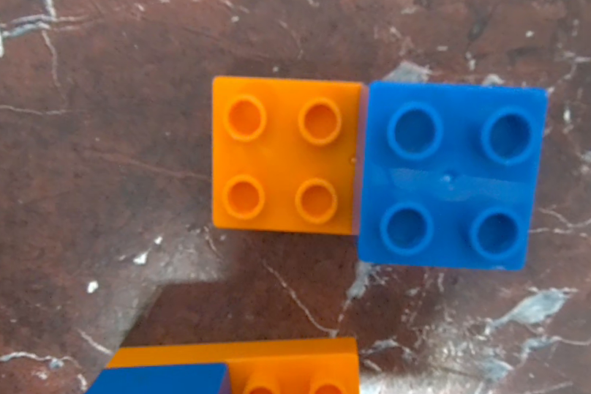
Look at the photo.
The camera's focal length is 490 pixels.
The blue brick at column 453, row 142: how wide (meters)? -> 0.032 meters or so.
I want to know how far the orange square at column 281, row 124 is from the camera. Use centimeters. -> Roughly 10.8 centimeters from the viewpoint.
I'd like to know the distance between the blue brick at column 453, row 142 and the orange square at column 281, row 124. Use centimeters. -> I'd say 3.7 centimeters.
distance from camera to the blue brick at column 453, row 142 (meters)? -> The blue brick at column 453, row 142 sits about 0.089 meters away.
